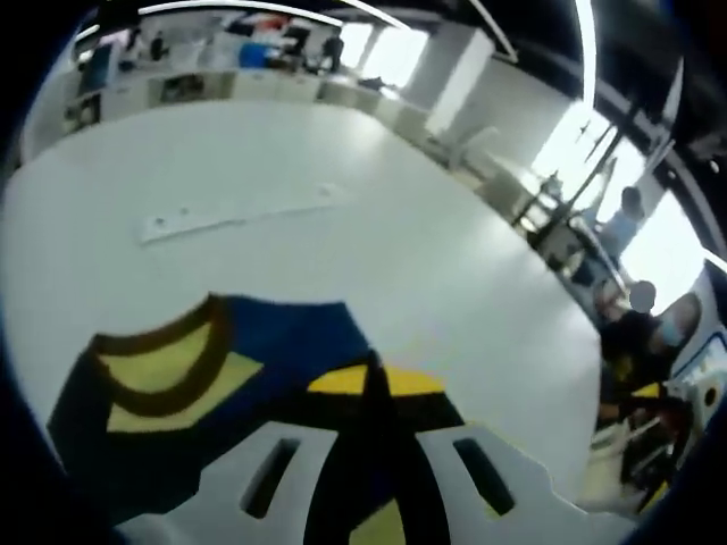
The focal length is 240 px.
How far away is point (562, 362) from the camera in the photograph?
0.295m

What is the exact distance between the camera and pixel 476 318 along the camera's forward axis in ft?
0.942

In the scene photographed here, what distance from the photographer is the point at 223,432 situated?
10.9cm

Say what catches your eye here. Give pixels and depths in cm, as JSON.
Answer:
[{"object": "long pale strip", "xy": [239, 212], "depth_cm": 25.2}, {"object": "worktop", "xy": [432, 273], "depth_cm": 31.3}]

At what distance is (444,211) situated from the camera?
1.518ft

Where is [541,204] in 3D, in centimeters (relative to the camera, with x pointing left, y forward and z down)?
(-125.6, 144.3, -45.8)

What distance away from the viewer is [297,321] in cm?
19.1

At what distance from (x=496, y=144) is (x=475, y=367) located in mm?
4969

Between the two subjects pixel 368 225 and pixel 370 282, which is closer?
pixel 370 282

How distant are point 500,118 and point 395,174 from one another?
477.7 centimetres

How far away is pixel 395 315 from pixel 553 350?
306 mm

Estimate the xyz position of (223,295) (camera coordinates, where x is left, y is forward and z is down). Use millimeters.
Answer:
(125, 174, 25)

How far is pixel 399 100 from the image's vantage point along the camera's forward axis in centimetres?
251.5

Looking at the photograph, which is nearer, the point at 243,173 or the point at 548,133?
the point at 243,173

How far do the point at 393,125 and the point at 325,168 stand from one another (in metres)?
2.907

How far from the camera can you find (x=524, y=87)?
117.76 inches

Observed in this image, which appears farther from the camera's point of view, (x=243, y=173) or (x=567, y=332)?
(x=567, y=332)

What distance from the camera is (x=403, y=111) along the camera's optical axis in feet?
8.887
